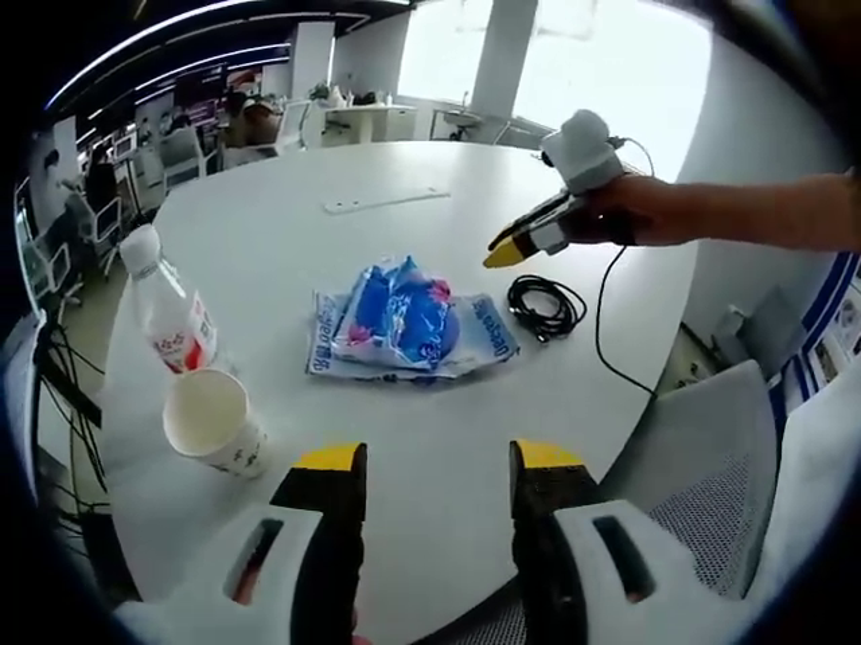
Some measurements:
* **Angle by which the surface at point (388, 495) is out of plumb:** 90°
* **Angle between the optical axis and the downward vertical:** 44°
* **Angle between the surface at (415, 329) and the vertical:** 86°
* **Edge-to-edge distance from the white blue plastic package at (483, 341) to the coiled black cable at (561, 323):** 3.3 cm
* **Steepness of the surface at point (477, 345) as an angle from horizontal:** 17°
